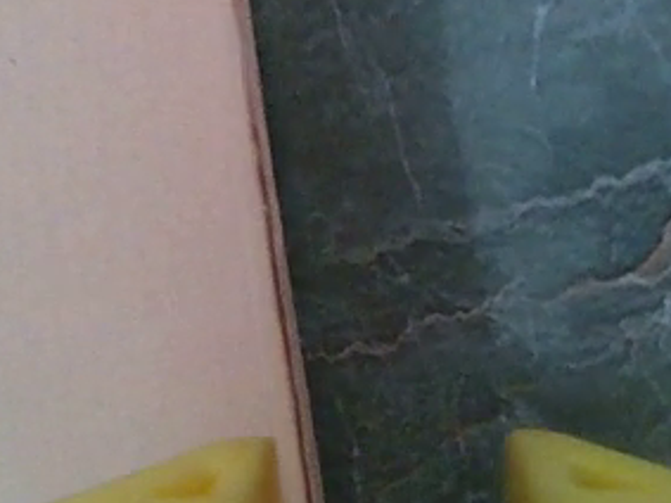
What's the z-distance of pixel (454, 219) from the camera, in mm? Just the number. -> 102
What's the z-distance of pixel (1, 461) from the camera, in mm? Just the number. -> 120
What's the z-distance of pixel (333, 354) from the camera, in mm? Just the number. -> 108
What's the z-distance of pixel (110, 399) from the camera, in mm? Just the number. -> 114
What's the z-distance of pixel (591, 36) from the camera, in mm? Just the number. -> 95
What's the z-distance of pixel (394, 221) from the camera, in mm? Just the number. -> 104
